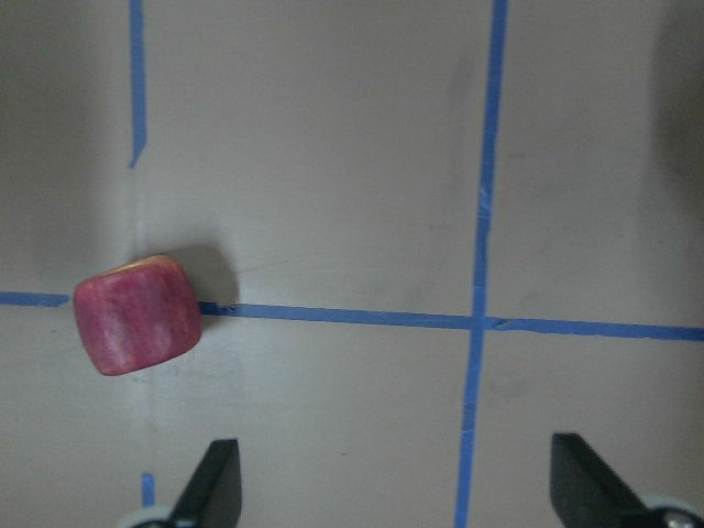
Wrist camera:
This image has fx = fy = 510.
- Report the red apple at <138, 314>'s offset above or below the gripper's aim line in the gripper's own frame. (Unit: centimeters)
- up: 1.3 centimetres
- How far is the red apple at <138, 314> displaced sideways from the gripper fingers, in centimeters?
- left: 14.7 centimetres
